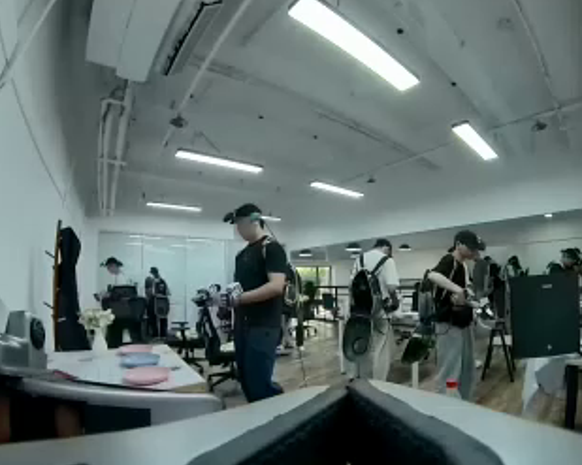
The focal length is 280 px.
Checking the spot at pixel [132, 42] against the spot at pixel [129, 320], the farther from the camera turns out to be the spot at pixel [129, 320].
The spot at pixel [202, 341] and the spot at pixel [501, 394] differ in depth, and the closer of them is the spot at pixel [501, 394].
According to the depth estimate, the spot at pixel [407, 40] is 2.15 metres from the camera.
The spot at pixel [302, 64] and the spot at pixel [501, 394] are 3.86 metres apart.
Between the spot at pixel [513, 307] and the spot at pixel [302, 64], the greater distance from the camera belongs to the spot at pixel [302, 64].
